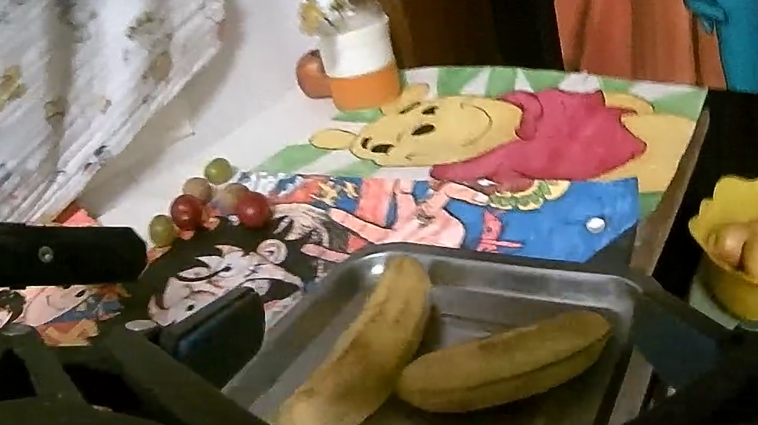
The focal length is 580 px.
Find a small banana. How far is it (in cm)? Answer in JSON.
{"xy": [350, 384], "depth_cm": 24.1}
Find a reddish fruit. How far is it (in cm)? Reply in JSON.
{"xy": [252, 209], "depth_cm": 43.2}
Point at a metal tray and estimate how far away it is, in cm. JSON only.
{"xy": [481, 295], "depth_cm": 31.8}
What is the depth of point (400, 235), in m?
0.39
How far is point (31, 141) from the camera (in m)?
0.41
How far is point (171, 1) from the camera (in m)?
0.52
